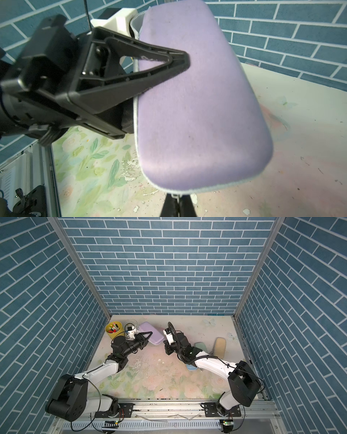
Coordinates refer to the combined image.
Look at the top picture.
### how far forward must the claw go to be level with the lilac sleeve at (197, 105)
Measure in meters.
0.010

### Distance and direction, both horizontal and vertical, from the gripper's aim to the lilac sleeve at (197, 105), in meters? Count right and up as positive.
+0.014, +0.056

